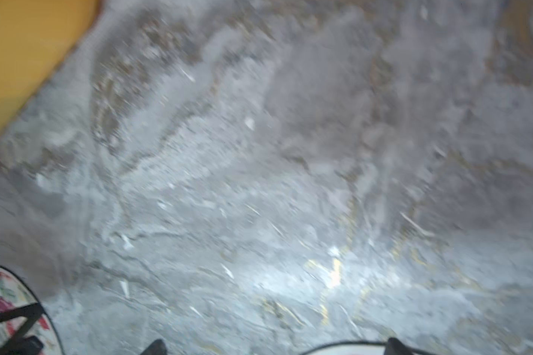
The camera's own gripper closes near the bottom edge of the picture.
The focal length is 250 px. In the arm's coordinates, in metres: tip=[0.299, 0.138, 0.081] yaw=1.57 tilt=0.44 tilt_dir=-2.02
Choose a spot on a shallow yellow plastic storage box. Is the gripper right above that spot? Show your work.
Shallow yellow plastic storage box: at (5, 33)
Spot straight below the gripper: (324, 268)
Gap right in the image: about -0.175 m
Gap up in the image: about 0.125 m
Image right, in the arm's axes = (cos(yaw), sin(yaw)) = (cos(1.57), sin(1.57)) = (0.001, 1.000)
Image up, in the arm's axes = (-sin(yaw), cos(yaw)) = (-1.000, 0.001)
Move = gap right * image right + gap up * image up = -0.175 * (0.001, 1.000) + 0.125 * (-1.000, 0.001) = (-0.125, -0.175) m
Goal = tip + move = (0.299, 0.138) + (-0.125, -0.175) = (0.174, -0.037) m
Distance to move = sqrt((-0.125)^2 + (-0.175)^2) = 0.215 m
Lined up (within 0.02 m)? 0.215 >= 0.02, so no
